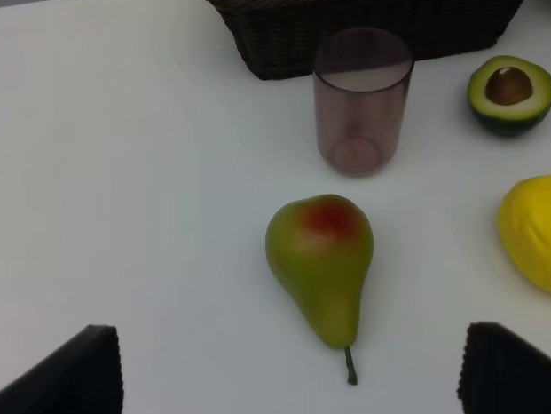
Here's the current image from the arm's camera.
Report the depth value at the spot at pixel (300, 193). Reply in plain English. The distance from the camera to the spot at pixel (300, 193) is 16.9 inches.
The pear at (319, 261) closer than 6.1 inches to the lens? No
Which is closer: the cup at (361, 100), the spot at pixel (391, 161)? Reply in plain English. Of the cup at (361, 100) and the spot at pixel (391, 161), the one in front from the camera's view is the cup at (361, 100).
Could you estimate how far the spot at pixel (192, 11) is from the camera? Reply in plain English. The scene depth at the spot at pixel (192, 11) is 22.6 inches.
